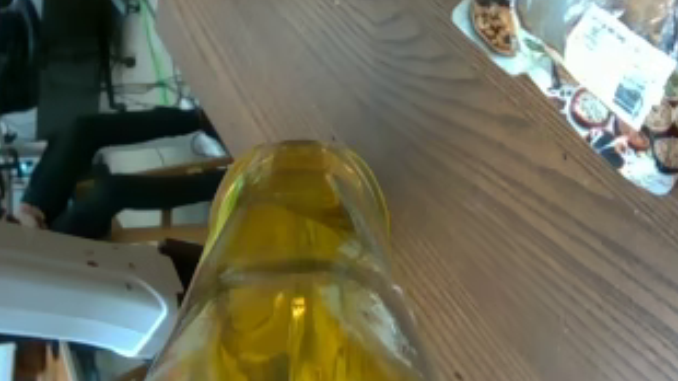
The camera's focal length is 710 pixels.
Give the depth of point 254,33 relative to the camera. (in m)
It's about 0.711m away.
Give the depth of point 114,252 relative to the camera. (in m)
It's about 0.473m away.
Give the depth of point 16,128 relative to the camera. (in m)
It's about 3.332m away.
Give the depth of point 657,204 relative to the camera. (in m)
It's about 0.342m away.
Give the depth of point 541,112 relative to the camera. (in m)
It's about 0.399m away.
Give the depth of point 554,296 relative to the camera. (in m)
It's about 0.400m away.
